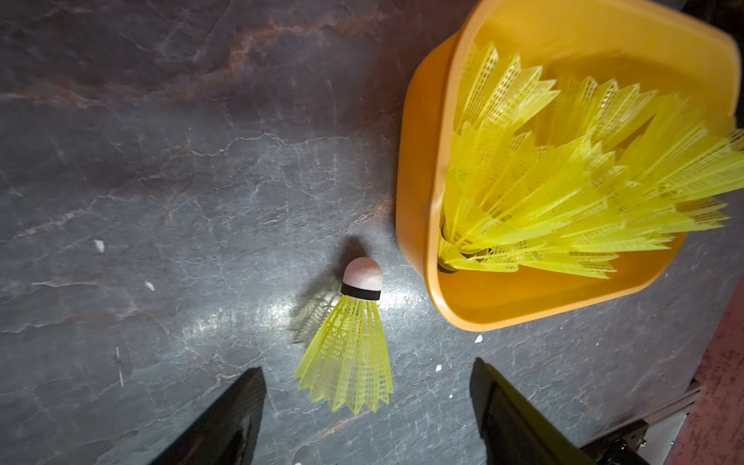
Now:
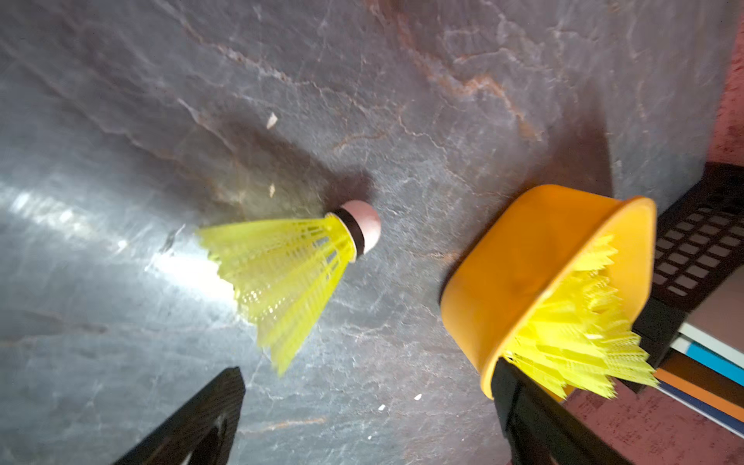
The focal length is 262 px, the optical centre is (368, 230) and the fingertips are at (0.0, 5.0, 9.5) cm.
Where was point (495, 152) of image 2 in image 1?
[332, 81]
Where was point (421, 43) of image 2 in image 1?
[147, 82]
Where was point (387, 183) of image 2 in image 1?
[240, 206]
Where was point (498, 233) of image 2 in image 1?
[404, 152]
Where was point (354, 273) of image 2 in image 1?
[286, 290]
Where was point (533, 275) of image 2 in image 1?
[425, 182]
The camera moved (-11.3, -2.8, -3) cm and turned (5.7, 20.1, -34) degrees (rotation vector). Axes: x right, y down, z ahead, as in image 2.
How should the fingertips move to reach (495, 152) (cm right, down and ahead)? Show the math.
Same point in image 1: (332, 81)
Lens distortion: small
With the camera's turn undone = (332, 81) rotated by (-5.7, -20.1, 34) degrees = (327, 85)
Shift in x = 327 − 495 = -168 px
Pixels from centre = 327 − 368 = -41 px
Depth = (focal length × move right − pixels from centre × move ahead) ÷ shift = (262 × (-11.3) − (-41) × (-3)) ÷ (-168) = (-2960.6 − 123) ÷ (-168) = -3083.6 ÷ (-168) = 18.4 cm
Right of the camera ≈ 8.9 cm
Down from the camera ≈ -5.2 cm
From the fingertips = (right, down, depth) − fingertips = (8.9, -5.2, 18.4) − (0.0, 5.0, 9.5) = (8.9, -10.2, 8.9) cm
Between the fingers? no
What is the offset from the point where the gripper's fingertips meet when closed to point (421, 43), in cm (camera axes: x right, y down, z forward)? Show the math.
Same point in image 1: (147, 82)
Lens distortion: small
With the camera's turn undone = (147, 82) rotated by (-5.7, -20.1, 34) degrees = (136, -83)
Shift in x = 136 − 421 = -285 px
Pixels from centre = 136 − 368 = -232 px
Depth = (focal length × move right − pixels from centre × move ahead) ÷ shift = (262 × (-11.3) − (-232) × (-3)) ÷ (-285) = (-2960.6 − 696) ÷ (-285) = -3656.6 ÷ (-285) = 12.8 cm
Right of the camera ≈ 2.6 cm
Down from the camera ≈ -8.6 cm
From the fingertips = (right, down, depth) − fingertips = (2.6, -8.6, 12.8) − (0.0, 5.0, 9.5) = (2.6, -13.6, 3.3) cm
Between the fingers? no
